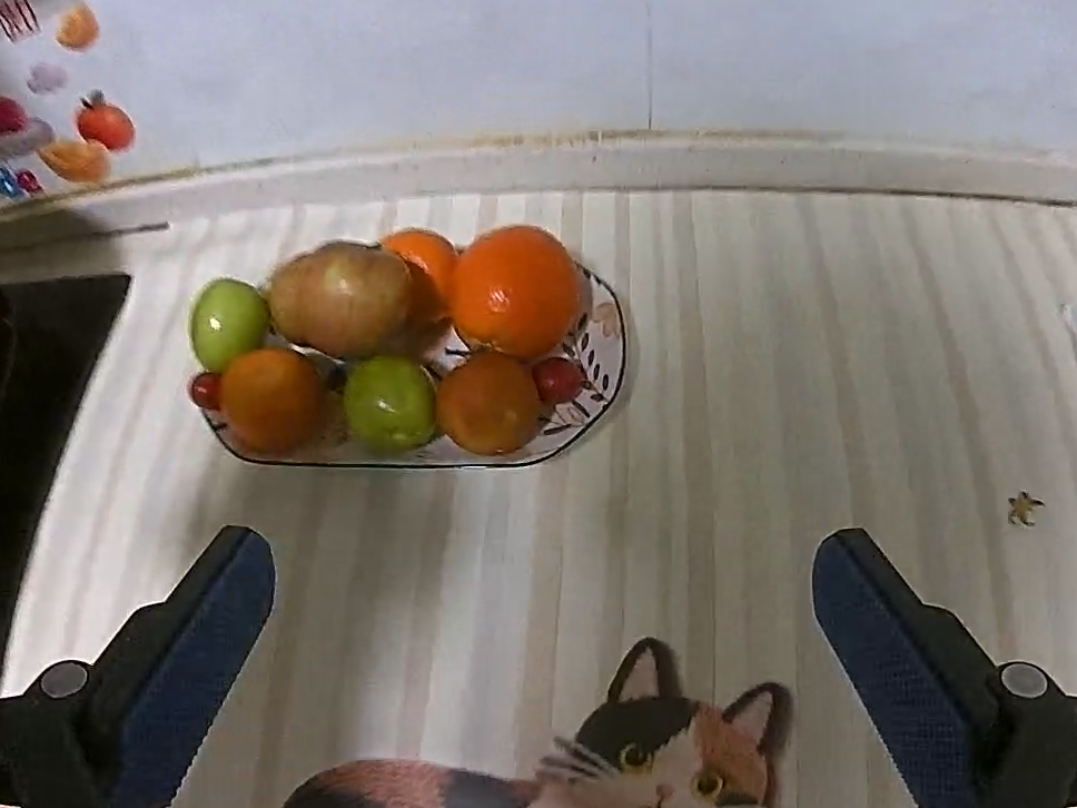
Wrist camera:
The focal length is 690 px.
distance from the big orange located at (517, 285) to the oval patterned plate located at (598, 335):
71 mm.
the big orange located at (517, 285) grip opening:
73 mm.
